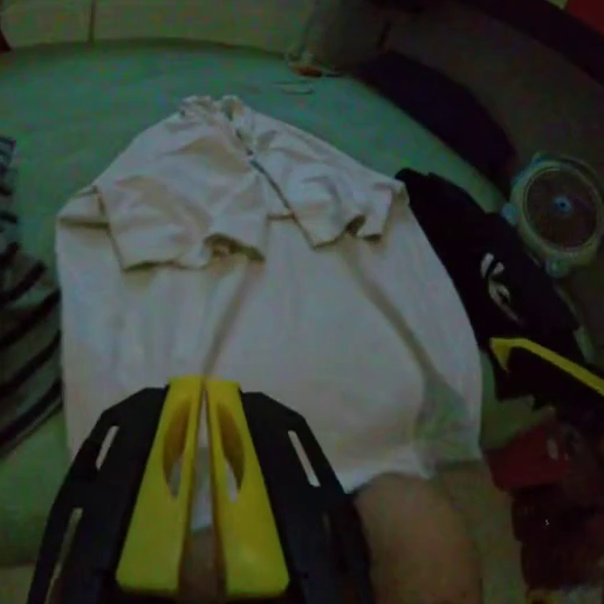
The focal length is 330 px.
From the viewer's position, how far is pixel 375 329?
565 millimetres

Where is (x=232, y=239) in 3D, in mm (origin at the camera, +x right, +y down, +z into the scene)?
(-116, -112, 575)

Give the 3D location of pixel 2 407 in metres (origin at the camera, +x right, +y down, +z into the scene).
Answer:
(-0.370, 0.110, 0.278)

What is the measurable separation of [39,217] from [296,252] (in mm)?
472

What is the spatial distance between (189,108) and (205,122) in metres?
0.102

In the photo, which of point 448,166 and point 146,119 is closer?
point 146,119

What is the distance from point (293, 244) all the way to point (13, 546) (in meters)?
0.672

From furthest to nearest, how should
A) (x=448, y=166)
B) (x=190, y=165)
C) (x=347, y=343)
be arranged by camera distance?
(x=448, y=166), (x=190, y=165), (x=347, y=343)

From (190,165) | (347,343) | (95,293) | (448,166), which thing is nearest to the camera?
(95,293)

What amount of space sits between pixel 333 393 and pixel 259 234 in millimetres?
313

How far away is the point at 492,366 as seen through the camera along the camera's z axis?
0.672m

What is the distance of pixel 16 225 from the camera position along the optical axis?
41.2cm

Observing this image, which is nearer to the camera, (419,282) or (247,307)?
(247,307)

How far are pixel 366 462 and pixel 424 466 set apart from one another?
102 mm

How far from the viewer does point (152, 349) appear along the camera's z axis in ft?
1.318

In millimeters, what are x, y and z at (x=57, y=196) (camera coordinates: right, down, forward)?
(-436, -237, 509)

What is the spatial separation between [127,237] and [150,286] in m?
0.109

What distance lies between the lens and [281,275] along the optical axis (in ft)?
1.854

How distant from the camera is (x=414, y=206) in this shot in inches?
33.54

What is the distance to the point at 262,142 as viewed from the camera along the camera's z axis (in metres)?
0.766

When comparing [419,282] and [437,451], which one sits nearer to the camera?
[437,451]

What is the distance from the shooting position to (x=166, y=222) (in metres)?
0.552

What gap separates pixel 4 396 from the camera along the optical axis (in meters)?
0.284
